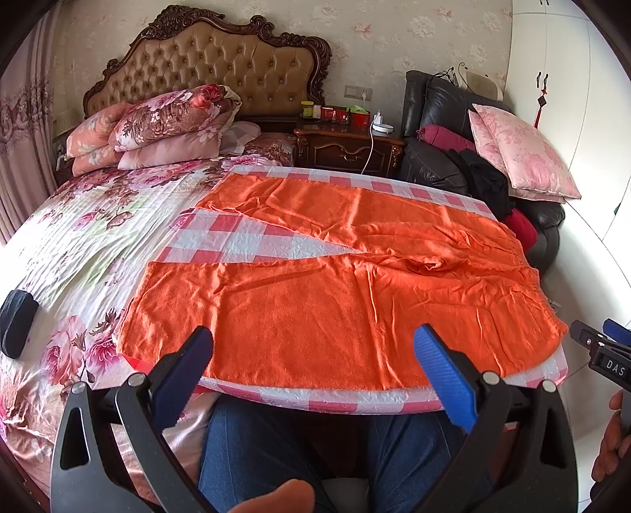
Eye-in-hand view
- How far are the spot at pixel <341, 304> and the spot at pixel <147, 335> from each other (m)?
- around 0.284 m
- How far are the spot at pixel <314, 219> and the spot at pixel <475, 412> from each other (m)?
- around 0.448 m
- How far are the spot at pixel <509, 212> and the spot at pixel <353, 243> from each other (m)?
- around 0.792 m
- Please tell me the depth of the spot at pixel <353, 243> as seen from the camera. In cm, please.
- around 43.0 cm
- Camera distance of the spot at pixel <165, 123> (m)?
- around 0.837 m
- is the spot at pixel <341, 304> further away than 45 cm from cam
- no
